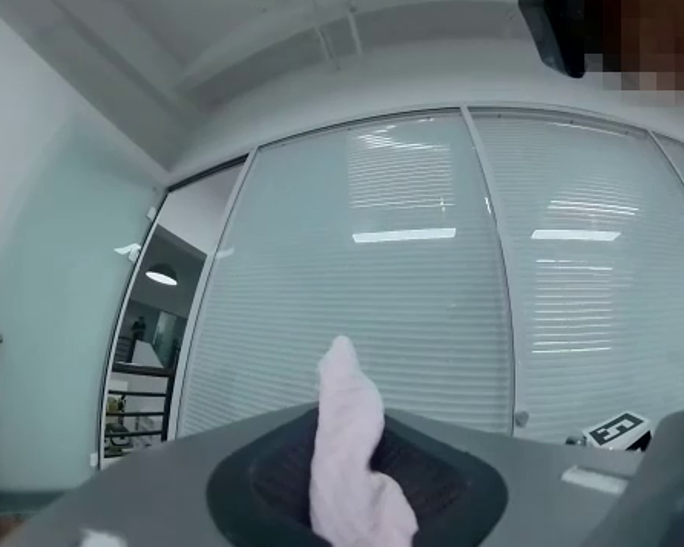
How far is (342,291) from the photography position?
735mm

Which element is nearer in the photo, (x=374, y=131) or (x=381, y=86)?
(x=374, y=131)

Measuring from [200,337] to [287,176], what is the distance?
0.831 meters

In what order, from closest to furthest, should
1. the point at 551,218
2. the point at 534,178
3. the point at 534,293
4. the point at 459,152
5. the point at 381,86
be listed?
the point at 534,293 → the point at 551,218 → the point at 534,178 → the point at 459,152 → the point at 381,86

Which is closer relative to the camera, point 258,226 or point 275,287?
point 275,287

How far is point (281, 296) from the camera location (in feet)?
2.625

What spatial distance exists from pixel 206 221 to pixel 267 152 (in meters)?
1.294

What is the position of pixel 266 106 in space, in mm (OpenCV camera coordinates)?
(-599, -1326, 1593)

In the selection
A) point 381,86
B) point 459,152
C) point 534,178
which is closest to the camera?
point 534,178

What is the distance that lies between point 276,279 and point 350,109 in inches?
41.26

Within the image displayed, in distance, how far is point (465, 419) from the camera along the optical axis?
0.476 m

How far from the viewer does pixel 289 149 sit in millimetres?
1197

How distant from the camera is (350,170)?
3.169ft

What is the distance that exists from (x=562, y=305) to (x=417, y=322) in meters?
0.436

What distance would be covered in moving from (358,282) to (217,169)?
1404 mm

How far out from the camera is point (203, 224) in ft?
6.937

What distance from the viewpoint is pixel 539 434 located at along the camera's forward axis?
1.290 feet

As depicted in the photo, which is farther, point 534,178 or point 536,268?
point 534,178

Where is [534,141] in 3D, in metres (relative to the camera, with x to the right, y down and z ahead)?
(0.832, -0.598, 0.769)

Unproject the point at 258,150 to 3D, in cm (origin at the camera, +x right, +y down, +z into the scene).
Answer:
(-50.8, -75.3, 130.2)

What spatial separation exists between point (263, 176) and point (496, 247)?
3.650ft

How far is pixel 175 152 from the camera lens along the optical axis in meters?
1.811

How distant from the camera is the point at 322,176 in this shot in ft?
3.285
